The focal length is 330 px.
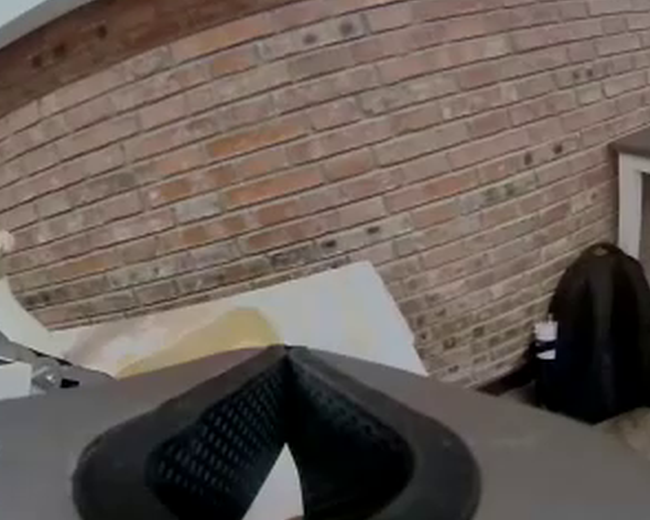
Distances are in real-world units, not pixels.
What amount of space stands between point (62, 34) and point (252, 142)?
542mm

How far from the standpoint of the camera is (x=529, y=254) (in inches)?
36.21

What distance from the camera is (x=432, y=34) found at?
64.0 cm

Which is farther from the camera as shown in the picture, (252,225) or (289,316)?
(252,225)

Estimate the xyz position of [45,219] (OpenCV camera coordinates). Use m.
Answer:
(-0.727, -0.074, 0.699)

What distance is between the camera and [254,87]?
64.2cm

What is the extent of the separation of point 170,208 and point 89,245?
259mm

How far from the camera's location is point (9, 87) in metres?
0.543

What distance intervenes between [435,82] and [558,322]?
802 mm

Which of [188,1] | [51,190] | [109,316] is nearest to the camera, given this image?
[188,1]

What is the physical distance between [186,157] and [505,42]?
0.829 meters

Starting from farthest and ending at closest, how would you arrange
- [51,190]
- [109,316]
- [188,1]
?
1. [109,316]
2. [51,190]
3. [188,1]

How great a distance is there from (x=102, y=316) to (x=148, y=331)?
0.353 metres

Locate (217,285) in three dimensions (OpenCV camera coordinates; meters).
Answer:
(-0.271, 0.070, 0.828)

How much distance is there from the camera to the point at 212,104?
646mm

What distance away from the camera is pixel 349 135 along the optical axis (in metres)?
0.714

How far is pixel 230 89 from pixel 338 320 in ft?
1.716

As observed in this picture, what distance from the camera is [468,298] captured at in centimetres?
94.5

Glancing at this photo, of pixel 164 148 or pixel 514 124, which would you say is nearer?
pixel 164 148

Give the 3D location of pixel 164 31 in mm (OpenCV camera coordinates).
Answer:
(-348, -486, 561)

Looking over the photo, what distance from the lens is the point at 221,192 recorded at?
732 mm

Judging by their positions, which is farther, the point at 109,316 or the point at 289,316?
the point at 109,316

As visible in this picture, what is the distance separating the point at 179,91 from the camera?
0.623 m
